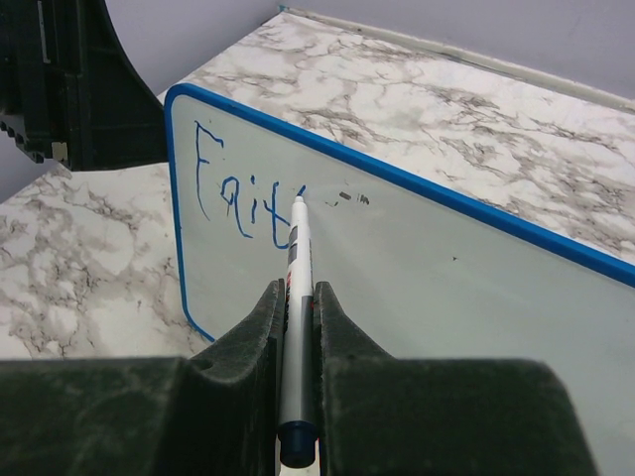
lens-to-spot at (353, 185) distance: 182 mm
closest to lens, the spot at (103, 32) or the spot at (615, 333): The spot at (615, 333)
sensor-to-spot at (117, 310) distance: 379 mm
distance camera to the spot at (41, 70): 183 mm
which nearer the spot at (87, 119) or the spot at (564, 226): The spot at (87, 119)
